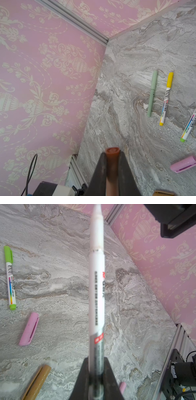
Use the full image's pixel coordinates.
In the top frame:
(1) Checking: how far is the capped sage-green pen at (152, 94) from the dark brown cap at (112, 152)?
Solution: Approximately 28.5 cm.
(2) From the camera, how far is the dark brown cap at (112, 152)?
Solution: Estimated at 8.6 cm.
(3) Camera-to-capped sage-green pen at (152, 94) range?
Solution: Approximately 32.0 cm.
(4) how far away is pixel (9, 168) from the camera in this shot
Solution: 59.9 cm, roughly.
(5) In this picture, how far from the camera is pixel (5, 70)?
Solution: It's roughly 53.7 cm from the lens.
